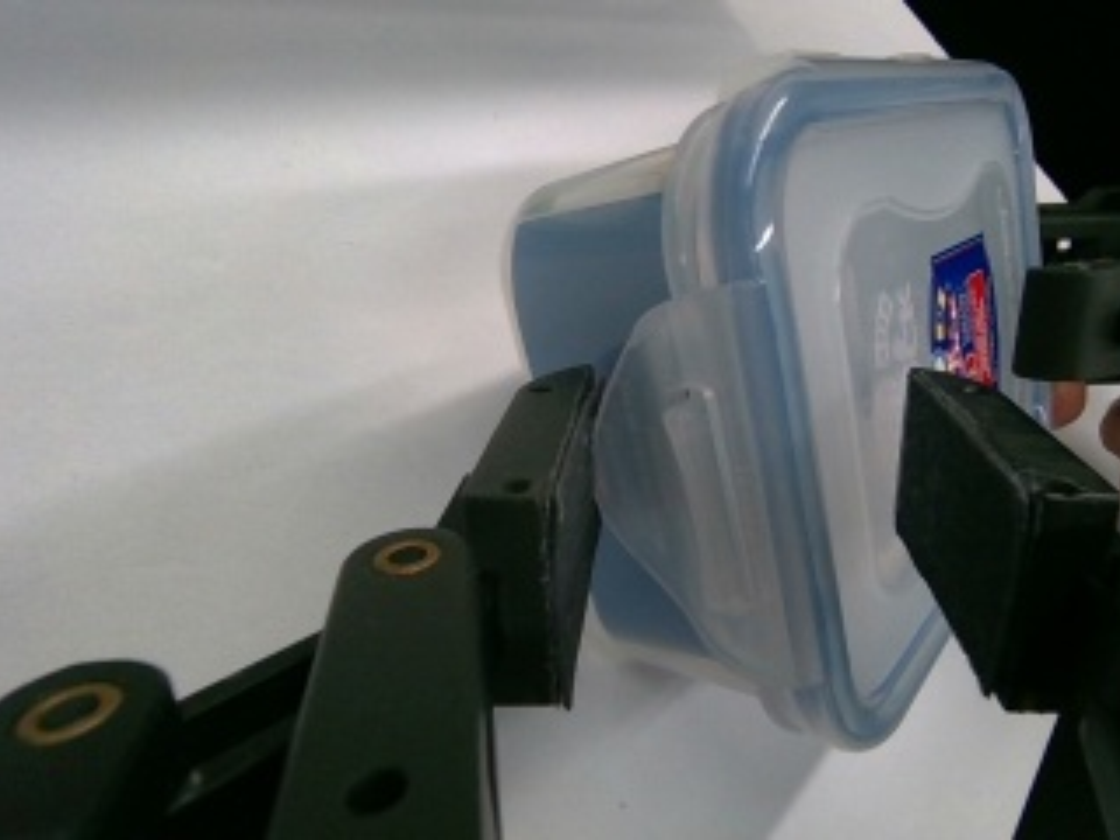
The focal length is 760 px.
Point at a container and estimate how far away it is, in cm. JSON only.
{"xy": [785, 260], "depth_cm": 9.0}
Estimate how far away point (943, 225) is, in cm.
13.0
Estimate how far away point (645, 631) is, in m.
0.129
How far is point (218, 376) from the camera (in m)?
0.119
